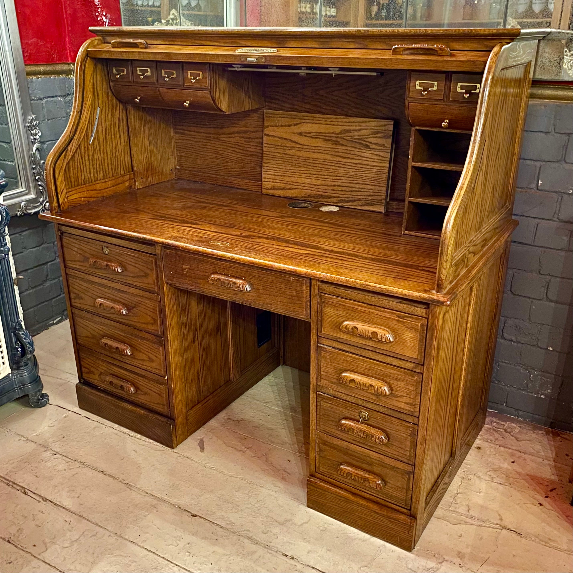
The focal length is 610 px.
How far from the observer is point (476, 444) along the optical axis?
91.8 inches

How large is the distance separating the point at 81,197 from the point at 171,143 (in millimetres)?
496

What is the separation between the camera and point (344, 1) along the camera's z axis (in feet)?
7.19

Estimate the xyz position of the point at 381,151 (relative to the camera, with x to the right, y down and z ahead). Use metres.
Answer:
(0.33, -0.47, 2.15)

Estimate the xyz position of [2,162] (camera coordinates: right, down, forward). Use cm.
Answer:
(-134, -58, 289)

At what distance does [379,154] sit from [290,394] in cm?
111

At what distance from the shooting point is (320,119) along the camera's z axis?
224 centimetres

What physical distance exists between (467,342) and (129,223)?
3.90ft

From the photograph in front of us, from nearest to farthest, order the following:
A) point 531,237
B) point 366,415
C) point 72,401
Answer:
point 366,415
point 531,237
point 72,401

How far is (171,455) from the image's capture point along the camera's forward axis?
229cm

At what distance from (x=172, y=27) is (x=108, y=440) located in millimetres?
1534

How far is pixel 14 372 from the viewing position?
8.18ft

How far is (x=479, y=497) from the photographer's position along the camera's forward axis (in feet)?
6.82

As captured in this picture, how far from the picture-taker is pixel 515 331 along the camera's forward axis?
7.67ft

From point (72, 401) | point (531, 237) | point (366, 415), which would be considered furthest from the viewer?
point (72, 401)

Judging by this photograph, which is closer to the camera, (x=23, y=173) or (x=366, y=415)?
(x=366, y=415)

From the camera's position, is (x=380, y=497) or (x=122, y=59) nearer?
(x=380, y=497)

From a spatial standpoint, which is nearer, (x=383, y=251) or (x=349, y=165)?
(x=383, y=251)

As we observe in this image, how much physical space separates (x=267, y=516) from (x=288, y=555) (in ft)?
0.57

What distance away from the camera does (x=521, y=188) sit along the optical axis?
216 centimetres

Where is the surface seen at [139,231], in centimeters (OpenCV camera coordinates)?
(-49, -18, 204)

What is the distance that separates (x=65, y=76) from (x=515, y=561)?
9.13 ft

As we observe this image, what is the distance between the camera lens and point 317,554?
1.86 m
